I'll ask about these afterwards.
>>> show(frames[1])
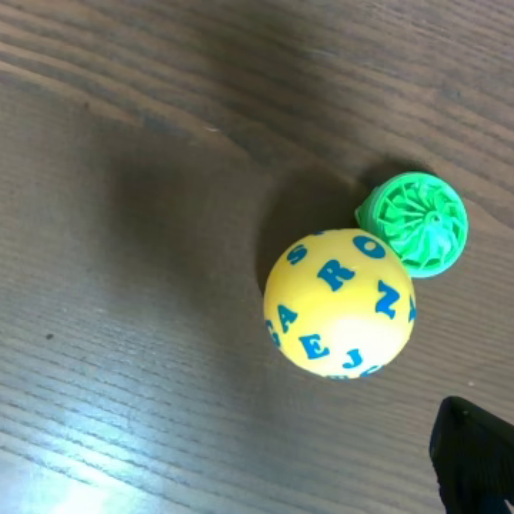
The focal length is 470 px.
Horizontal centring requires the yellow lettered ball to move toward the left.
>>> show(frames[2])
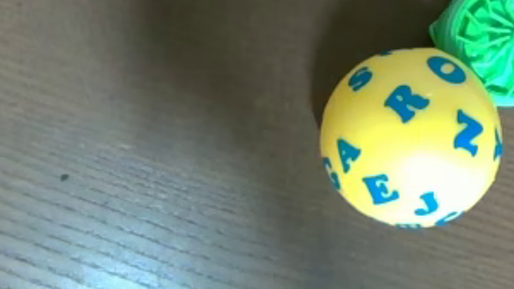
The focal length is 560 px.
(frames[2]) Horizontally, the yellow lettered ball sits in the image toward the right.
